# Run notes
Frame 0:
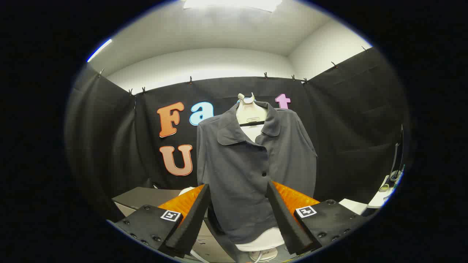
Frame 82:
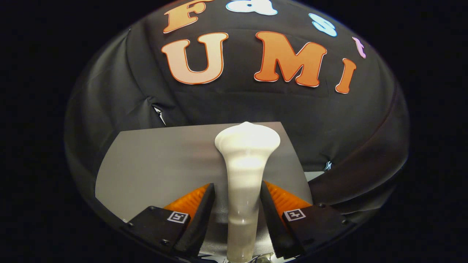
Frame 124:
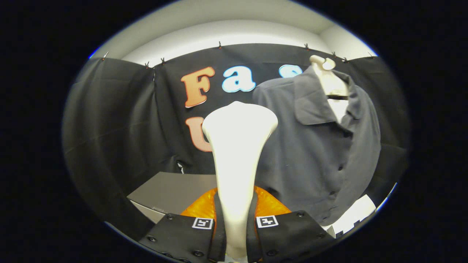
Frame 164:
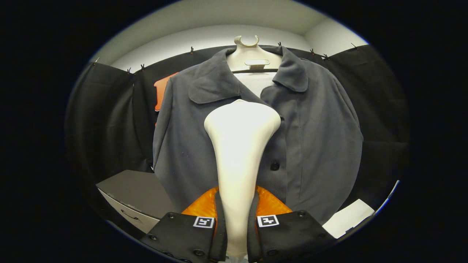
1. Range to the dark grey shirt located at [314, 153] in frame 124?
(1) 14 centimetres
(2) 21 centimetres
2
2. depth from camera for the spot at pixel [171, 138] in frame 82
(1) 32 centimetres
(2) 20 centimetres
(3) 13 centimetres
2
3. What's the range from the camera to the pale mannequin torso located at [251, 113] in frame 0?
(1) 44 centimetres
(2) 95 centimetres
1
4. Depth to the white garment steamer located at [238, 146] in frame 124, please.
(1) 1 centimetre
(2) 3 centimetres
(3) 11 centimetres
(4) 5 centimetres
3
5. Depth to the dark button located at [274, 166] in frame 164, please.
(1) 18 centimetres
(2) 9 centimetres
1
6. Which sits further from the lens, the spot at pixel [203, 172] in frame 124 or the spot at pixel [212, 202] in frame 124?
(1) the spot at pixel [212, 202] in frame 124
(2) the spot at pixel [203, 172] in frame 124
2
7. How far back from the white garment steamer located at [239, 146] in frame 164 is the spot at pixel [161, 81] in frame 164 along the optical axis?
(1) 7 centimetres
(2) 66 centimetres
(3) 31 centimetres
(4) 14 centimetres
2
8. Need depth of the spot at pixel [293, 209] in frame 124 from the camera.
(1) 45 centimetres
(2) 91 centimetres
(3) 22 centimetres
3
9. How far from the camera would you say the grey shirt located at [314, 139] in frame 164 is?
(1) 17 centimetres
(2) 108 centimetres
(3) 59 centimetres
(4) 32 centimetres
1
